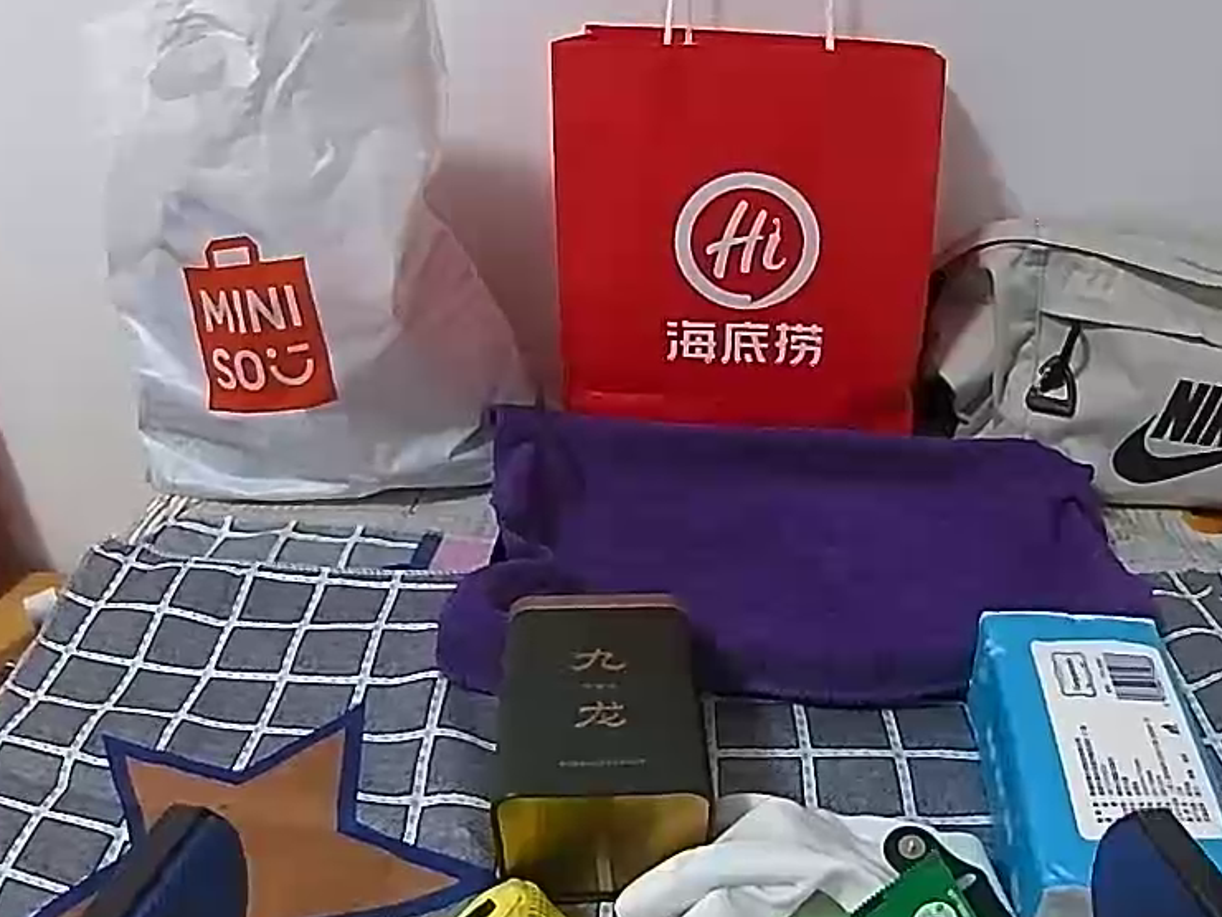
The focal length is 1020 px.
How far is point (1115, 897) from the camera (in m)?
0.101
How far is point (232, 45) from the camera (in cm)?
43.9
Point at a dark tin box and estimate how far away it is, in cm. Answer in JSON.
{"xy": [600, 727], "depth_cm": 37.4}
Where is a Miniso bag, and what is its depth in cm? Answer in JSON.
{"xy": [278, 237], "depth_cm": 49.3}
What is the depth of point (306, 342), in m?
0.526
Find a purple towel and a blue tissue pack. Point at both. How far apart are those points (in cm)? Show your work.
Purple towel: at (806, 559), depth ≈ 57.2 cm
Blue tissue pack: at (1103, 752), depth ≈ 37.0 cm
Difference in the image plane ≈ 11.8 cm
Depth difference = 57.2 − 37.0 = 20.2 cm
Distance = √(difference in the image plane² + depth difference²) = √(11.8² + 20.2²) = 23.4 cm
